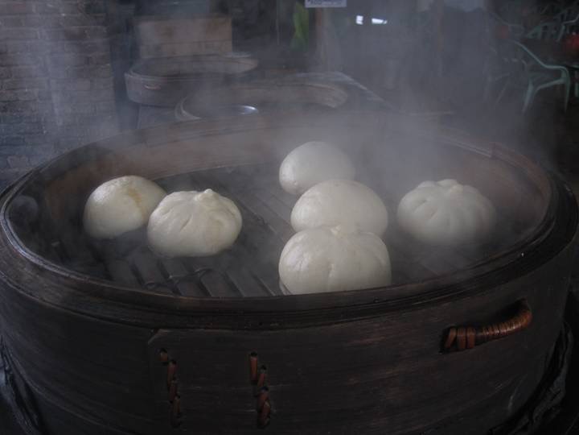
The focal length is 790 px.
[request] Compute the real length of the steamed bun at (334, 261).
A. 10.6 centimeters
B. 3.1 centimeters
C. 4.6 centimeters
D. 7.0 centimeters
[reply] A
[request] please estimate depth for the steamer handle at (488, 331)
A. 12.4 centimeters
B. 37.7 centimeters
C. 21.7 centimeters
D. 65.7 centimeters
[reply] D
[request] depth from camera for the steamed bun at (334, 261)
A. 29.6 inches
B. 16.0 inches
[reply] A
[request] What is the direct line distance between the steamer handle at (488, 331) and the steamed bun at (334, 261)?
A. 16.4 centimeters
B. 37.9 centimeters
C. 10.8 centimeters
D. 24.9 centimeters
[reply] A
